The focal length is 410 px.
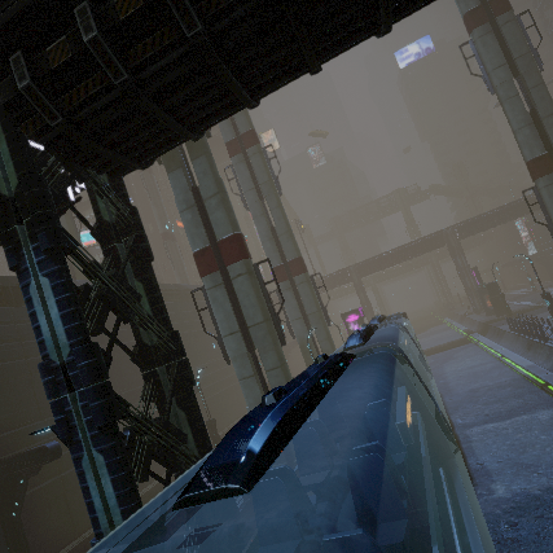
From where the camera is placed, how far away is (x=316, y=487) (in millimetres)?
5972

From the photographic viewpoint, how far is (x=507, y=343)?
33737 mm

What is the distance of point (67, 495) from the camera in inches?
769

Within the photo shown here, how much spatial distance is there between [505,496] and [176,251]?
43.1m

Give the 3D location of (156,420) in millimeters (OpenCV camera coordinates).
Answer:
(-2291, 2741, 7616)

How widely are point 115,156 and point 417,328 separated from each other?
7804 cm

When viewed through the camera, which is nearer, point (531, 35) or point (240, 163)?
point (240, 163)

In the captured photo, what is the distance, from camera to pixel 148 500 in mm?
21266

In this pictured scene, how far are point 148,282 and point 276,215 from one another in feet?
60.7

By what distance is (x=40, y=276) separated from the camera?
6781mm

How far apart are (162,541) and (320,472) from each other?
2.82 meters

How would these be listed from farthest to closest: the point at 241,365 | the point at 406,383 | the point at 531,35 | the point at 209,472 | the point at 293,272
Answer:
the point at 531,35 → the point at 293,272 → the point at 241,365 → the point at 406,383 → the point at 209,472

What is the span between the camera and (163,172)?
226ft

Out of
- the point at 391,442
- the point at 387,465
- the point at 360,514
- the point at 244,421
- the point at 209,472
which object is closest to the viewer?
the point at 209,472

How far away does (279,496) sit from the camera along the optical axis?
468 cm

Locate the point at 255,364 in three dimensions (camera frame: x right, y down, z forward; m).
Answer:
(-0.82, 3.44, 15.77)

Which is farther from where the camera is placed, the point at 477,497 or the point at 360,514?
the point at 477,497

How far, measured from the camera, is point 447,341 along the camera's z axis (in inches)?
1926

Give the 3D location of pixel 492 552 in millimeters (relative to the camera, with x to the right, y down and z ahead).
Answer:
(5430, 6967, 10159)

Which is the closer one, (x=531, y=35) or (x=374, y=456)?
(x=374, y=456)

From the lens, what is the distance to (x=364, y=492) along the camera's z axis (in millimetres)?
4376

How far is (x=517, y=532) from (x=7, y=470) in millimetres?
18155

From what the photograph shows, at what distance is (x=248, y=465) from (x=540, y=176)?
83.0ft
